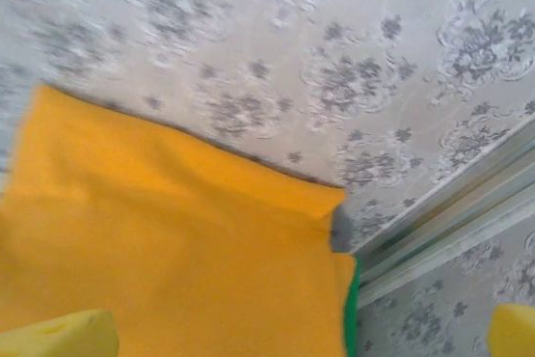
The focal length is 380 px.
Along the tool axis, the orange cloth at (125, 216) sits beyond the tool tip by 160 millimeters.
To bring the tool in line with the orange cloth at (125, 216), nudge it left.
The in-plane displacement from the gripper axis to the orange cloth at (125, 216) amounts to 122 millimeters to the left and 62 millimeters down.
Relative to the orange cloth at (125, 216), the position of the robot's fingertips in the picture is lower.
